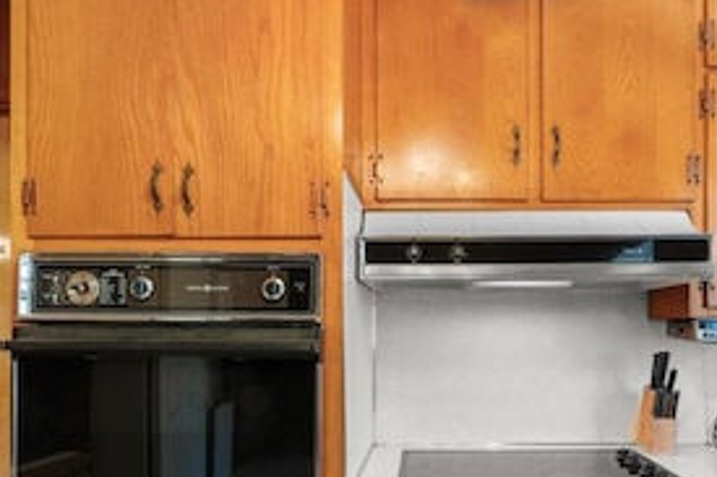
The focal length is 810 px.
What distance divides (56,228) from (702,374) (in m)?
1.87

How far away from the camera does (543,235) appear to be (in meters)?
1.92

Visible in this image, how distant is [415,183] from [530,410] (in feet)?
2.61

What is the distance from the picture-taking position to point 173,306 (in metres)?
1.77

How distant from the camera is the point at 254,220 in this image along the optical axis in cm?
179

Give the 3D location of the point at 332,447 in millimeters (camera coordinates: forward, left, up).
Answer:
(1707, 53, -448)

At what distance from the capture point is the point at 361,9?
2294mm

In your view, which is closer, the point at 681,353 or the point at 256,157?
the point at 256,157

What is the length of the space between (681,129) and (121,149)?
146 centimetres

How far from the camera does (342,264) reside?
5.83ft

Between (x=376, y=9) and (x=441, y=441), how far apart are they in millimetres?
1278

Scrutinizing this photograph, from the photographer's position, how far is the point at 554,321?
8.07ft

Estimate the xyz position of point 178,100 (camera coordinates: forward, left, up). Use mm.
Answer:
(1827, 380, 289)

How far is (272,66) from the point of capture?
1.81 m

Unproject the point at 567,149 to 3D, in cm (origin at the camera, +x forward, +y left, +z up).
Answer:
(223, -58, 24)

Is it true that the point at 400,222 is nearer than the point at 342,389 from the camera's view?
No

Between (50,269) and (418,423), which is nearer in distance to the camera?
(50,269)

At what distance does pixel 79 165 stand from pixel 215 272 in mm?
381

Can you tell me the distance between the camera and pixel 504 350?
2.47m

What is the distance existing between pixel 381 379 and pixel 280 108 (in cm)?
103

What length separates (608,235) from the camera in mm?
1923
